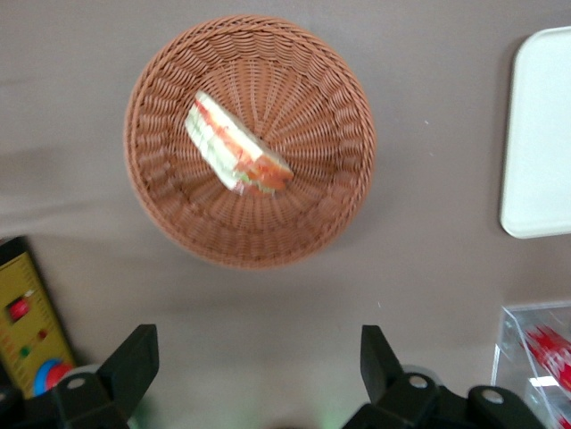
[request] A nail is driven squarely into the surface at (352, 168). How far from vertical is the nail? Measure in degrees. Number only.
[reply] 59
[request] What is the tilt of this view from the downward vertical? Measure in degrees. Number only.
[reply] 18
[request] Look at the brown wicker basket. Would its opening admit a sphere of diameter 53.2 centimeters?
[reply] no
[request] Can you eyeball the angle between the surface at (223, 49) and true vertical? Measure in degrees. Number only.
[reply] 29
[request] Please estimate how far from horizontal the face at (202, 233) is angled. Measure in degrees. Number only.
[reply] 60
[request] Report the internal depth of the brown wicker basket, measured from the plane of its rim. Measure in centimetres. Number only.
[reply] 4.6
